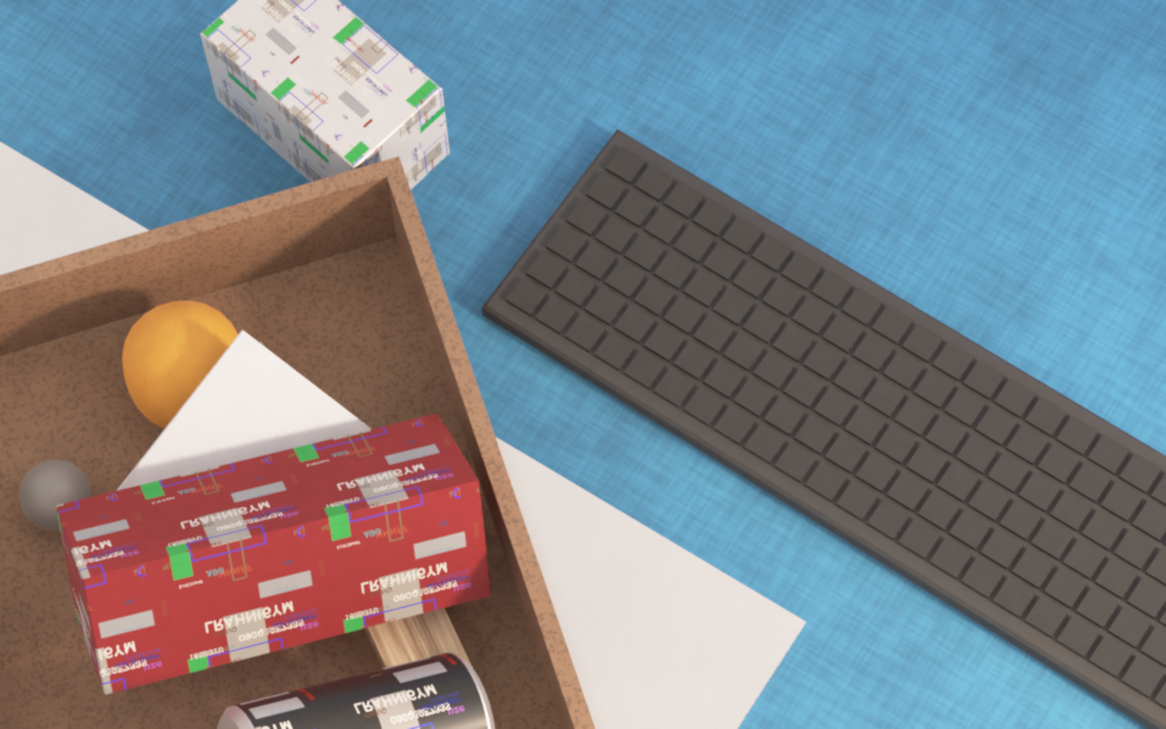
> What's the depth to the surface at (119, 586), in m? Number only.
1.50
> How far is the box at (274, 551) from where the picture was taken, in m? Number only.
1.52
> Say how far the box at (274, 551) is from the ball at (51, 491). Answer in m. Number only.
0.15
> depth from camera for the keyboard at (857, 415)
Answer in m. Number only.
1.64
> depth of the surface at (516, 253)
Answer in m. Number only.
1.70
